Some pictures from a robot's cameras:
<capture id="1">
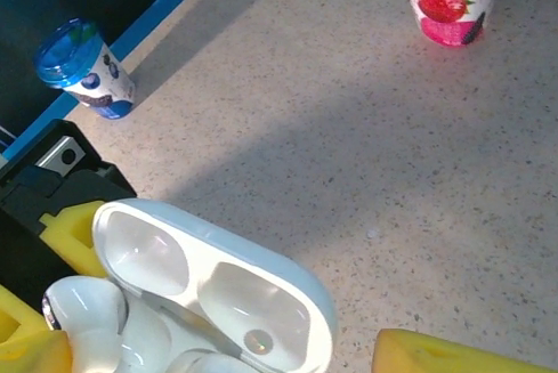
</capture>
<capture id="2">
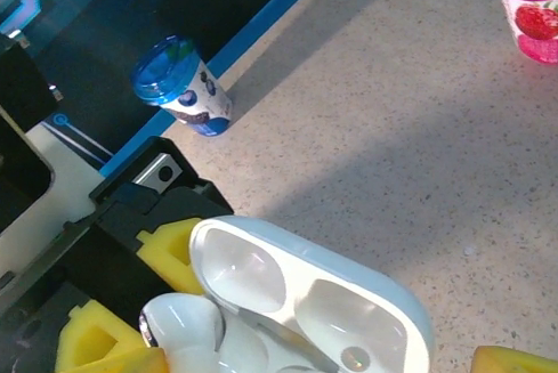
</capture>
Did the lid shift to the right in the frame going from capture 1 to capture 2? Yes
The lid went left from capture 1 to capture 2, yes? No
